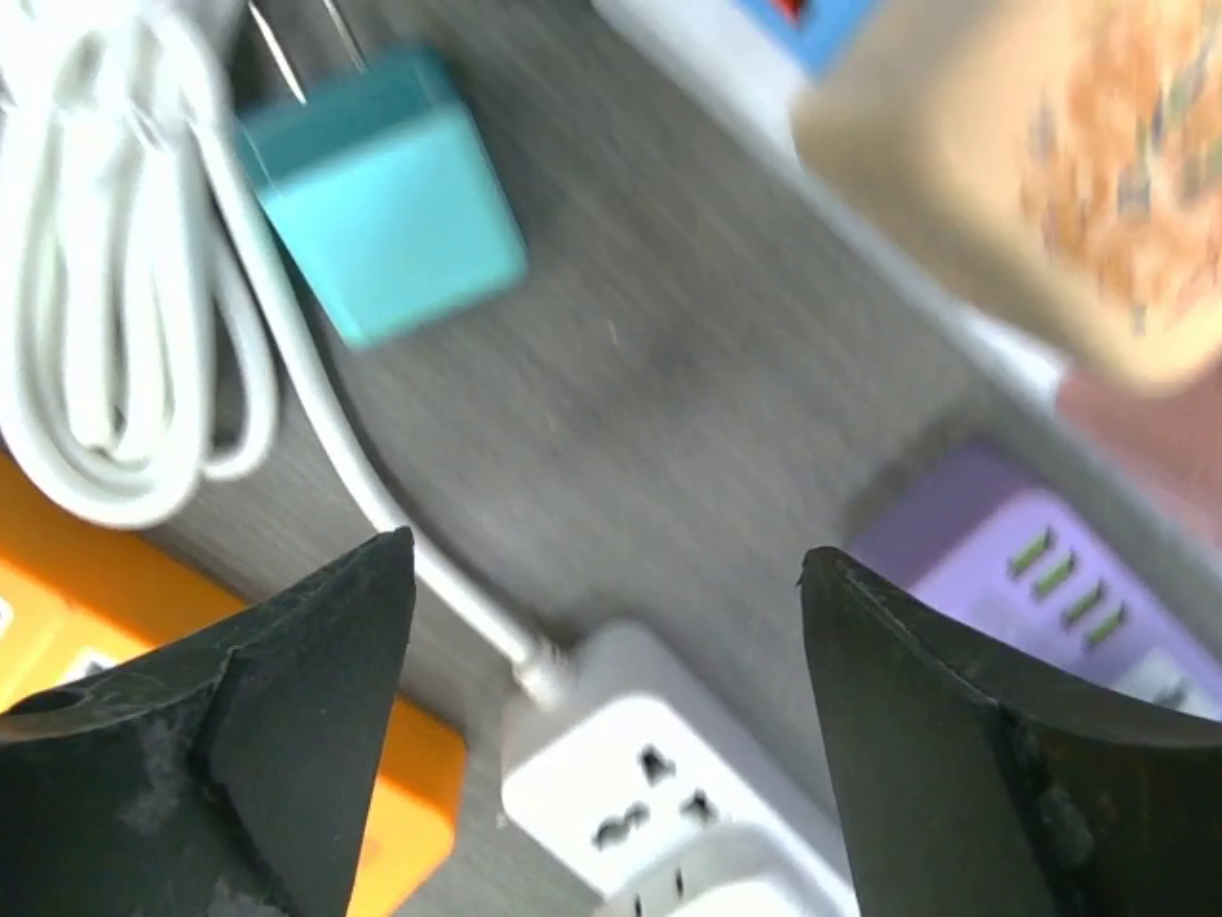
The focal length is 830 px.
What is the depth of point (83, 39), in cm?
13.0
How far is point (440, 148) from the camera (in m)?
0.146
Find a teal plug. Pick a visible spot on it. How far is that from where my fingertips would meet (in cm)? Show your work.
Where the fingertips would meet: at (604, 554), depth ≈ 14.9 cm
Teal plug: at (365, 157), depth ≈ 14.5 cm
Forward = object depth - fingertip depth = 14.5 - 14.9 = -0.4 cm
Right of the fingertips ≈ -4.2 cm
Down from the fingertips ≈ -7.0 cm
Distance = sqrt(forward^2 + right^2 + down^2) = sqrt((-0.4)^2 + (-4.2)^2 + (-7.0)^2) = 8.2 cm
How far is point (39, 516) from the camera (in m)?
0.179
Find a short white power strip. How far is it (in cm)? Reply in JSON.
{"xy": [636, 768], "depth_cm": 19.9}
